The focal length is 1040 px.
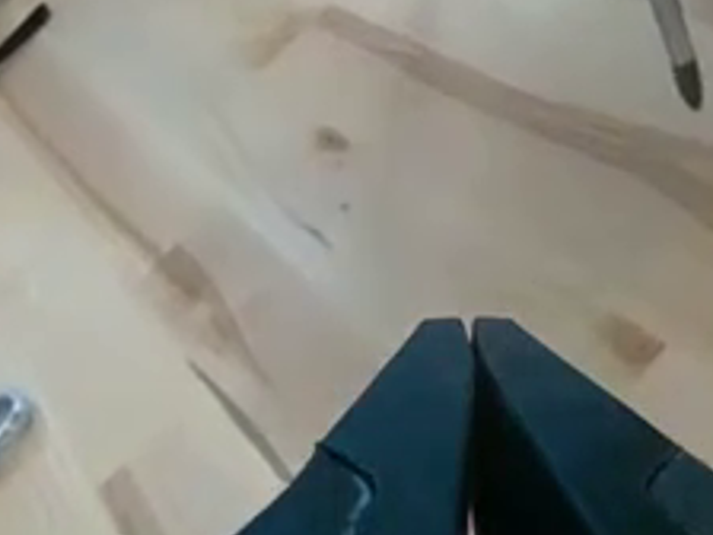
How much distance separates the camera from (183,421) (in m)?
0.31

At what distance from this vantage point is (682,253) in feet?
0.84

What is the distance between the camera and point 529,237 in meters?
0.29

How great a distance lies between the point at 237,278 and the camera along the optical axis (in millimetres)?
341

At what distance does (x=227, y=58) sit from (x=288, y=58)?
3.6 centimetres

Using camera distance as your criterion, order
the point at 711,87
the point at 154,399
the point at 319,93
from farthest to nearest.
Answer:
the point at 319,93 > the point at 154,399 > the point at 711,87

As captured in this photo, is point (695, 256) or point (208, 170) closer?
point (695, 256)

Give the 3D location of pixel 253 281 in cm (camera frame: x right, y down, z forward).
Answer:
(-3.3, 0.4, 33.6)

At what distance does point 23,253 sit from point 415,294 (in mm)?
193

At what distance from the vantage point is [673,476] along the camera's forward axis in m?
0.07

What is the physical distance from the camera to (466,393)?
8.6 cm

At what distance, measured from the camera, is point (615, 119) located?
0.969 ft

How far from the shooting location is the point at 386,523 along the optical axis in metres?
0.07

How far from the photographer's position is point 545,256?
279mm

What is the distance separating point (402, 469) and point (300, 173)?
0.946 feet

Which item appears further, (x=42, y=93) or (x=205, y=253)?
(x=42, y=93)

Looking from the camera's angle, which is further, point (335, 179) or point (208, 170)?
point (208, 170)

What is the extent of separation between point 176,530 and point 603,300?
0.13 meters

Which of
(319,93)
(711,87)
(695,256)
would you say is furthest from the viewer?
(319,93)

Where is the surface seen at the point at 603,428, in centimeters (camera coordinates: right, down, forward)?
(1.9, 1.2, 7.8)

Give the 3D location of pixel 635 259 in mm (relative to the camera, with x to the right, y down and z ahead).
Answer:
(72, -2, 263)

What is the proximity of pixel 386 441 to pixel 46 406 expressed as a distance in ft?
0.97

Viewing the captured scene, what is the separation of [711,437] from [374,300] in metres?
0.11
